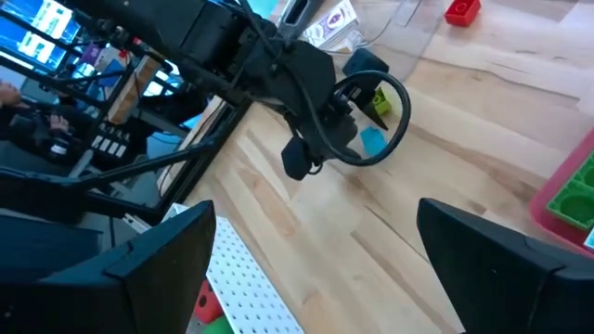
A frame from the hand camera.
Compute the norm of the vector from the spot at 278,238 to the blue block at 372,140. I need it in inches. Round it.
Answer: The direct distance between the spot at 278,238 and the blue block at 372,140 works out to 9 inches.
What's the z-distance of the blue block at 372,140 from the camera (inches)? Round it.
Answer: The camera is separated from the blue block at 372,140 by 16 inches.
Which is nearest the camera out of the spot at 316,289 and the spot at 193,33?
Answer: Of the spot at 316,289 and the spot at 193,33, the one in front from the camera's view is the spot at 193,33.
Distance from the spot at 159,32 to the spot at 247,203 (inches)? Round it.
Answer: The spot at 247,203 and the spot at 159,32 sit about 14 inches from each other.
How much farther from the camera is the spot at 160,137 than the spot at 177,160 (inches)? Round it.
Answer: Subtracting the depth of the spot at 177,160 from that of the spot at 160,137 gives 53 inches.
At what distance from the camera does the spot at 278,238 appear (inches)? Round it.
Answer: From where the picture was taken, the spot at 278,238 is about 20 inches away.
